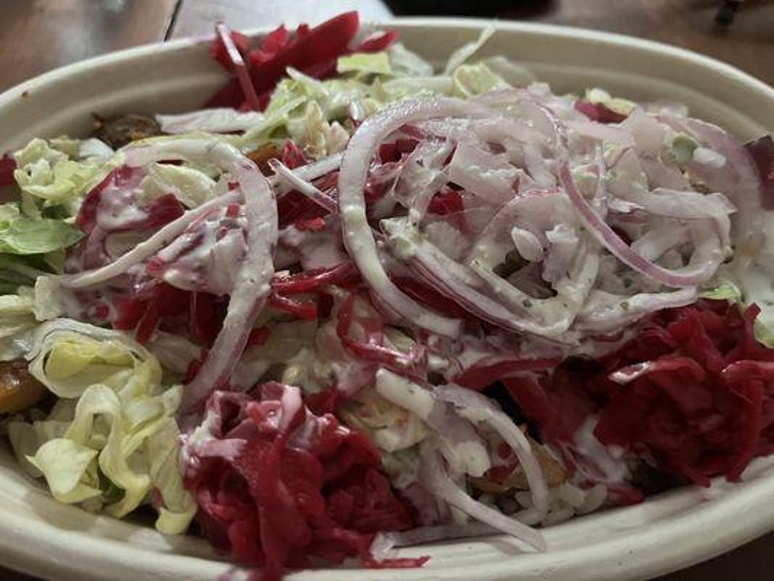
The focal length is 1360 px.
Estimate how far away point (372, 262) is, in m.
0.321
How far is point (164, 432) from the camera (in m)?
0.315
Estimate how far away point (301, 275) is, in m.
0.328
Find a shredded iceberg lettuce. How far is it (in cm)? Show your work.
Location: (105, 424)
Edge pixels: (53, 321), (163, 532)
Apparent size = sqrt((163 - 53)^2 + (532 - 321)^2) = 238 px
Actual size ≈ 5.5 cm
Depth = focal length * actual size / apparent size = 1360 * 5.5 / 238 = 31.4 cm
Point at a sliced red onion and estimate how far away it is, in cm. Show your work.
Location: (250, 265)
Edge pixels: (221, 143), (227, 381)
Apparent size = sqrt((227 - 221)^2 + (381 - 143)^2) = 238 px
Actual size ≈ 5.6 cm
Depth = focal length * actual size / apparent size = 1360 * 5.6 / 238 = 32.0 cm
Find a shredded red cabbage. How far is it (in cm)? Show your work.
Location: (292, 54)
Edge pixels: (206, 103), (392, 32)
Apparent size = sqrt((392 - 206)^2 + (103 - 32)^2) = 199 px
Actual size ≈ 6.2 cm
Depth = focal length * actual size / apparent size = 1360 * 6.2 / 199 = 42.4 cm
